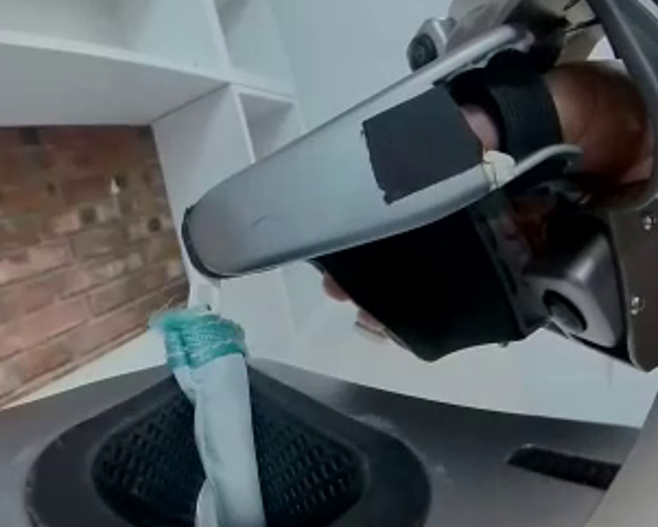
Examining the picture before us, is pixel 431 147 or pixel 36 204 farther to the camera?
pixel 36 204

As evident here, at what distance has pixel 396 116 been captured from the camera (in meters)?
0.073

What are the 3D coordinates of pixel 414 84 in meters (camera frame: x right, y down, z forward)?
(0.021, -0.039, 0.071)

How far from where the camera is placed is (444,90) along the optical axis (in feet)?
0.233

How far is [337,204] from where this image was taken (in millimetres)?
76

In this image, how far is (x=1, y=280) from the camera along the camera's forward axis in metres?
0.366

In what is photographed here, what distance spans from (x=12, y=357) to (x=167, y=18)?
27.49 inches

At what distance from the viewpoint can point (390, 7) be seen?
716 mm

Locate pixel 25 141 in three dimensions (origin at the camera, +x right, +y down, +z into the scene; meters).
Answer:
(-0.524, -0.204, 0.390)

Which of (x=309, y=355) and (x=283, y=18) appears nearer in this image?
(x=309, y=355)

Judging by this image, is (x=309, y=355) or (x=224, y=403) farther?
(x=309, y=355)

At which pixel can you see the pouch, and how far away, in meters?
[224,453], 0.087 meters

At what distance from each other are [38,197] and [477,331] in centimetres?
64.5

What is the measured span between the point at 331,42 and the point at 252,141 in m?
0.332

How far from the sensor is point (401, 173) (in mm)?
75

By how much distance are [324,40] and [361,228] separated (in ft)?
2.864

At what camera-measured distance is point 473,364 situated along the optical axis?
50.8 centimetres

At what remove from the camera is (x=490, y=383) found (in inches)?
18.04
